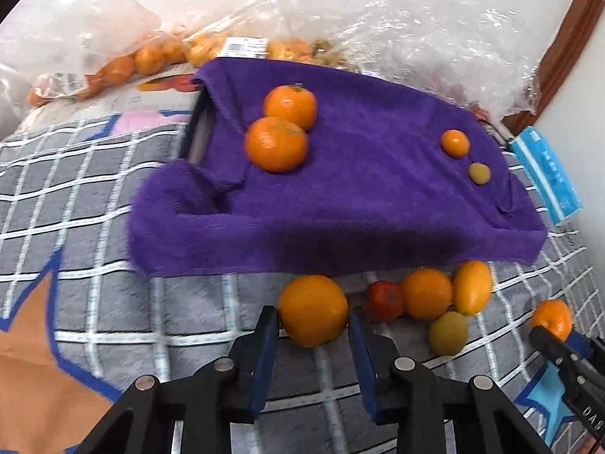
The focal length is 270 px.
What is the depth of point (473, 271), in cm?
15.8
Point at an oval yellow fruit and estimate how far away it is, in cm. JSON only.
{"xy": [472, 286], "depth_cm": 15.3}
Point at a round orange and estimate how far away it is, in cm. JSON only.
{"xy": [312, 309], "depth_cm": 11.2}
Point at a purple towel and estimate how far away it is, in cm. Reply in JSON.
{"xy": [360, 192], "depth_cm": 19.2}
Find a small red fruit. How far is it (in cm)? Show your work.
Location: (385, 300)
Edge pixels: (383, 280), (387, 322)
Apparent span = √((387 − 383)² + (322 − 280)²) = 42 px
Actual span ≈ 2.3 cm
Distance = focal length × actual span / apparent span = 270 × 2.3 / 42 = 14.8 cm
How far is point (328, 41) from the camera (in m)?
0.276
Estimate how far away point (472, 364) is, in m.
0.148
